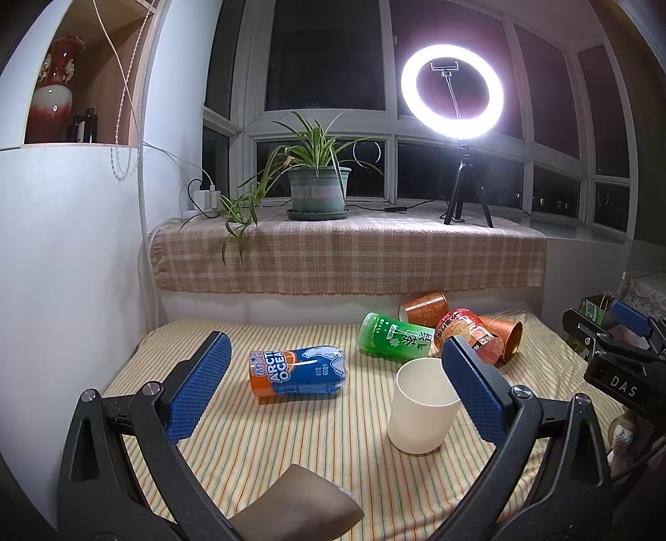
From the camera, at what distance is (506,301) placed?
507mm

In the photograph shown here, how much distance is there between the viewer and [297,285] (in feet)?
1.56

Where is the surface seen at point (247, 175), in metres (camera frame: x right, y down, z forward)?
(-0.394, -0.400, 1.079)

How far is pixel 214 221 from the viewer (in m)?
0.56

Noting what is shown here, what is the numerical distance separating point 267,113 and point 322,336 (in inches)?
40.80

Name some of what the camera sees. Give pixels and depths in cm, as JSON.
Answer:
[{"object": "blue-orange Arctic Ocean bottle", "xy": [298, 371], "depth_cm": 28.6}, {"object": "striped tablecloth", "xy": [291, 441], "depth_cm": 23.2}, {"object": "green tea bottle", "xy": [396, 337], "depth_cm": 36.0}, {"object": "cream cup", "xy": [423, 406], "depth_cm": 18.2}]

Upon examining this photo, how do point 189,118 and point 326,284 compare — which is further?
point 189,118

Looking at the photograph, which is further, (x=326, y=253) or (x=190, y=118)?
(x=190, y=118)

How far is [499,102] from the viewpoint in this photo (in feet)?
1.37

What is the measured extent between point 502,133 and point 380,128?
0.74 metres

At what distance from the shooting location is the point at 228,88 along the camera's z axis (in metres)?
0.90

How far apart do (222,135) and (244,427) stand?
1069mm

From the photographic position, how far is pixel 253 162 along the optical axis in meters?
1.08

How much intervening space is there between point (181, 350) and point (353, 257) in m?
0.35

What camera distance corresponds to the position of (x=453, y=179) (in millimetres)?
1149

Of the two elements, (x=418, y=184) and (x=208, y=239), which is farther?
(x=418, y=184)

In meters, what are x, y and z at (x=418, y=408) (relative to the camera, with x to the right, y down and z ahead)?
(0.072, 0.124, 0.186)

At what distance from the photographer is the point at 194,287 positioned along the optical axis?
1.555ft
